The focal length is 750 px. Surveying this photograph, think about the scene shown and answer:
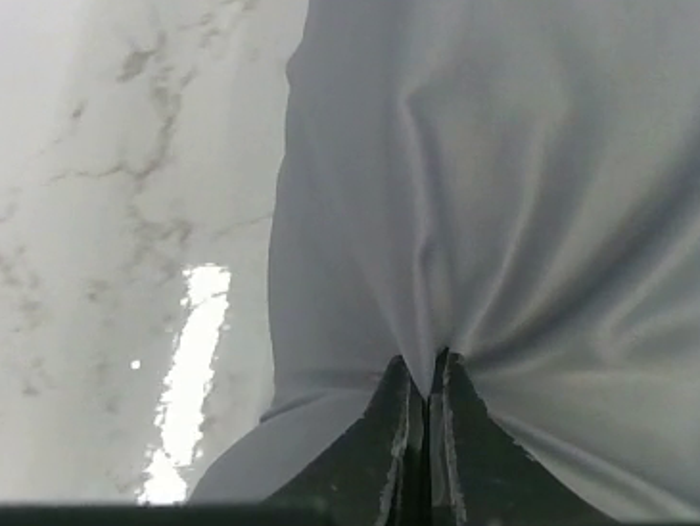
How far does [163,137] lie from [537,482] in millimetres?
185

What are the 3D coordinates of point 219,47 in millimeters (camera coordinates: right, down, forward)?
(-40, -67, 240)

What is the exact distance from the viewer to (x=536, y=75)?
18.9 cm

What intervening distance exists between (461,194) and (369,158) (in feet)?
0.08

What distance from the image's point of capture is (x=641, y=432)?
187 millimetres

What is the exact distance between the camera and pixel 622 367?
0.19m

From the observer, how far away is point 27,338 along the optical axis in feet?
0.77

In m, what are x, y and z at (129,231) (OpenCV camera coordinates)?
(-0.066, -0.009, 0.236)

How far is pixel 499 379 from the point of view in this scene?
0.19 meters

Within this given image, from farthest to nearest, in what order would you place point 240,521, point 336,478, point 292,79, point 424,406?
point 292,79
point 424,406
point 336,478
point 240,521

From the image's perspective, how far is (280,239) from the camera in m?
0.21

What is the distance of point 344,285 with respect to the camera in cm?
18.5

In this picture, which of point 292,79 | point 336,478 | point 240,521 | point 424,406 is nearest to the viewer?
point 240,521

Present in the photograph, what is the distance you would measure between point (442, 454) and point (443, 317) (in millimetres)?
81

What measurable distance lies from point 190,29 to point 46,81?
0.04 metres

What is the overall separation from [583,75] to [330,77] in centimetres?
6.5

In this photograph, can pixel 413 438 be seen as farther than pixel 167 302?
No

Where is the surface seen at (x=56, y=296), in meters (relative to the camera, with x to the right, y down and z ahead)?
(-0.087, 0.010, 0.235)

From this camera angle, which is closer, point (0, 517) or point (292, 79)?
point (0, 517)

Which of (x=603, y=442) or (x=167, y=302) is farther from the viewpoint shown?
(x=167, y=302)

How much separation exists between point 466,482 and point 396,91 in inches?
4.83

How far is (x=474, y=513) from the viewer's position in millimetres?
72

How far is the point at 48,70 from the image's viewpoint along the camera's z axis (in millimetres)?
238
